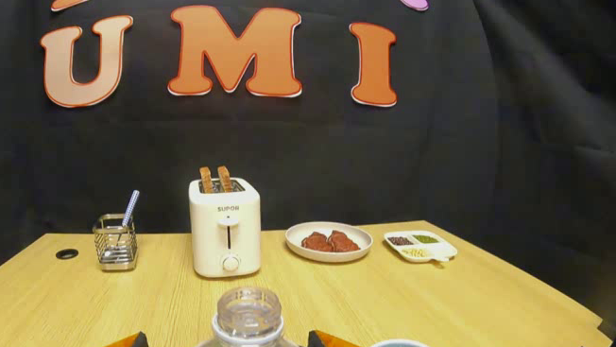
Input: What's the range from the camera to the wooden table located at (90, 310) (centimetres)?
Output: 31cm.
Input: What's the camera's distance to the small divided dish located at (419, 246) (centimetres)?
Output: 62cm.
Input: Now find how far the small divided dish located at (419, 246) is from the wooden table located at (90, 310). [centimetres]
Output: 62cm.
Input: Distance from camera: which is greater, the white toaster located at (224, 231) or the spot at (299, 124)?
Output: The spot at (299, 124).
Input: How far is the white toaster located at (224, 231) from the spot at (266, 120) (centimetres)?
Output: 39cm.
Input: Give me the depth of the spot at (188, 106). [centimetres]
Output: 68cm.
